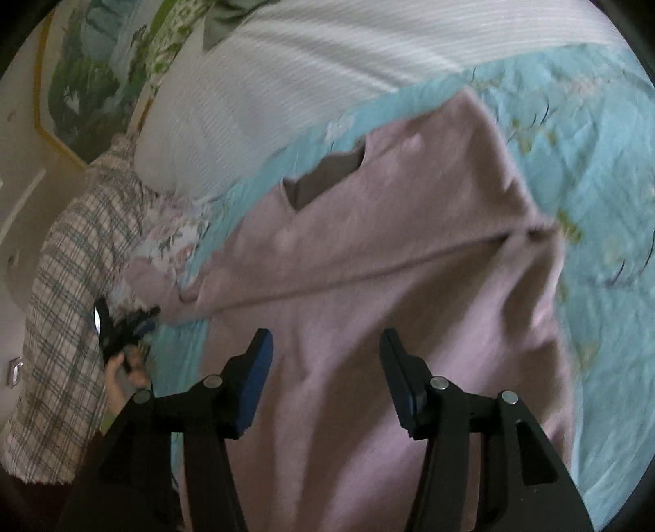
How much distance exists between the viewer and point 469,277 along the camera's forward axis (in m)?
0.155

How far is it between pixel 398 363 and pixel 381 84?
0.437 metres

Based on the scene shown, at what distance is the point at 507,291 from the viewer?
0.421 feet

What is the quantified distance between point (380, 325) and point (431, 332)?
4.7 cm

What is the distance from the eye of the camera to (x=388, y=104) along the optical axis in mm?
340

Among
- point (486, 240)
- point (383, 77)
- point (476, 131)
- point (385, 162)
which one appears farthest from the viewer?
point (383, 77)

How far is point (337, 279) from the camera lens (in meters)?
0.238

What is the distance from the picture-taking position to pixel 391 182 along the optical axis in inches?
10.11

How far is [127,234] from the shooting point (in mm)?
623

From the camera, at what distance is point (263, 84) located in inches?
14.46

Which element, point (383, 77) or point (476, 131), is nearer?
point (476, 131)

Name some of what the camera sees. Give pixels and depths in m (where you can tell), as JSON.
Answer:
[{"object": "white ribbed pillow", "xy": [287, 82], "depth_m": 0.360}, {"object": "light blue patterned bedspread", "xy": [594, 184]}]

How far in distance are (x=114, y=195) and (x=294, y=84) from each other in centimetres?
66.6

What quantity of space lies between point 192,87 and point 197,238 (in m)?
0.406

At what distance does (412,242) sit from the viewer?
20.2cm

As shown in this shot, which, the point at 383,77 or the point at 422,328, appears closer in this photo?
the point at 422,328

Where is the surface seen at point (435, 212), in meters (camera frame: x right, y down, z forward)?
(0.097, -0.051, 0.200)

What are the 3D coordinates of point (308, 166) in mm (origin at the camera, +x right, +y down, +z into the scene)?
(-27, -181, 410)
